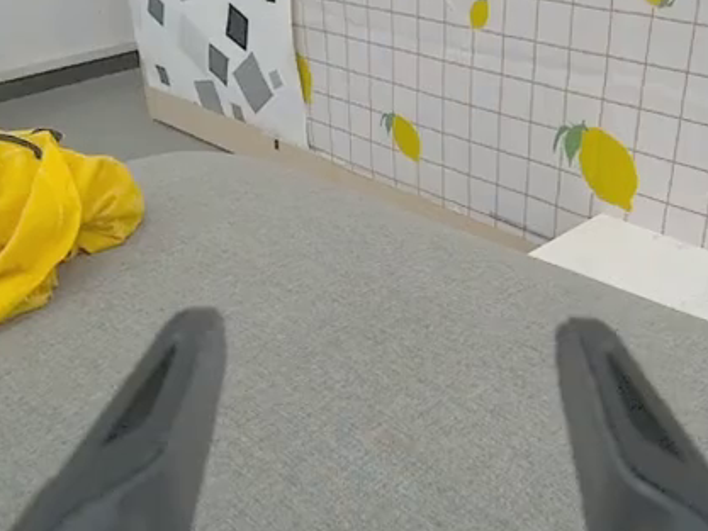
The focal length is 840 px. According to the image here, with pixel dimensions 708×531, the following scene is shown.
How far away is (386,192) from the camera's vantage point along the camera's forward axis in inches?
51.18

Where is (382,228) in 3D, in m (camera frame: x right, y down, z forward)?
(0.020, -0.023, 0.528)

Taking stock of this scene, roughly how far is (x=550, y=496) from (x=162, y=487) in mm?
244

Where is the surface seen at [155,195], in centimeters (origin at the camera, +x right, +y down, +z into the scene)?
(-13.7, -4.8, 58.8)

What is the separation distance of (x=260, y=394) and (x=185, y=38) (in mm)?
1329

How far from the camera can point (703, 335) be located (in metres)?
0.412

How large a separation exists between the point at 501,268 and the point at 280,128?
102.6 centimetres

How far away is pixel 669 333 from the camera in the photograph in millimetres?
412

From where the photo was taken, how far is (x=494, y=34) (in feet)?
3.409

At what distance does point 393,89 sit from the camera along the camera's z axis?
1.214 m

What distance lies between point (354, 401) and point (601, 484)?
27.8 centimetres

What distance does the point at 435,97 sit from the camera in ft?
3.793

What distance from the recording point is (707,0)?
2.722 ft

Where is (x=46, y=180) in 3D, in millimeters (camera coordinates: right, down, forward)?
(-170, -47, 467)

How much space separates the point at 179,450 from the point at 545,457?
256 mm

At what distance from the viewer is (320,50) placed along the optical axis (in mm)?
1300

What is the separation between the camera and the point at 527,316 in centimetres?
42.6
